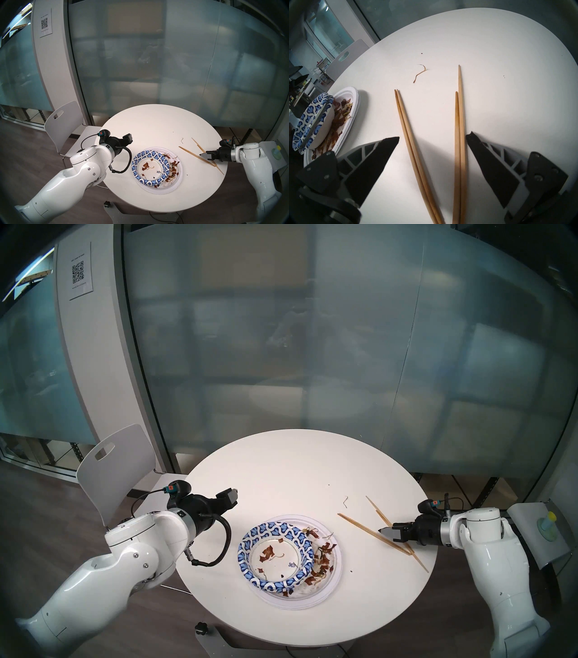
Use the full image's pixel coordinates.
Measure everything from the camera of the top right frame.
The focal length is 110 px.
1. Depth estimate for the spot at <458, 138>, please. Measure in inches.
about 5.1 in
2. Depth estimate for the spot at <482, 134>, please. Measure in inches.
about 4.9 in
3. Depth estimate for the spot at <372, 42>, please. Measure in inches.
about 41.7 in
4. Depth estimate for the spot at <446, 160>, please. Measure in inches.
about 4.8 in
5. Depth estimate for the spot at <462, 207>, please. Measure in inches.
about 3.4 in
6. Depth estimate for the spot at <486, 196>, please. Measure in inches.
about 3.5 in
